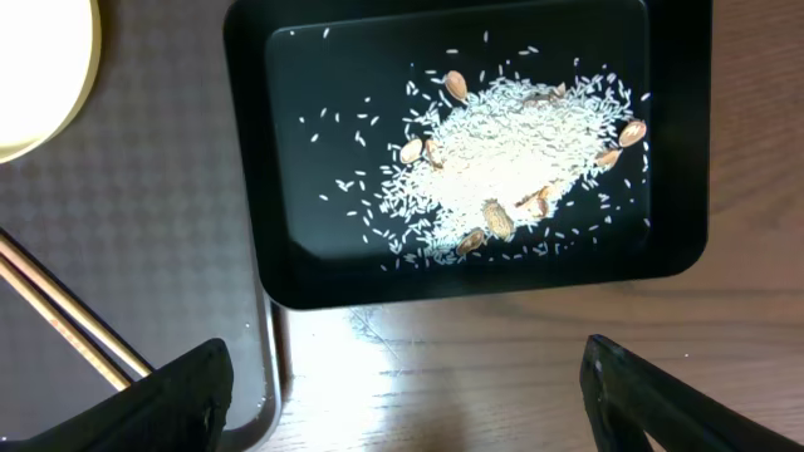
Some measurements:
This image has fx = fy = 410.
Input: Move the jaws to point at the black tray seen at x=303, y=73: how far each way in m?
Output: 0.063 meters to the left; 0.050 meters up
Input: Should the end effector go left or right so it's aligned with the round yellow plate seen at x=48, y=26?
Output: Left
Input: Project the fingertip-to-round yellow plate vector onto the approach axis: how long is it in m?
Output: 0.212 meters
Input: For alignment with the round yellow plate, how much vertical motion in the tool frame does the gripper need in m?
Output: 0.078 meters up
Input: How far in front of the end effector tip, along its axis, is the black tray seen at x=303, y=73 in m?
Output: 0.209 meters
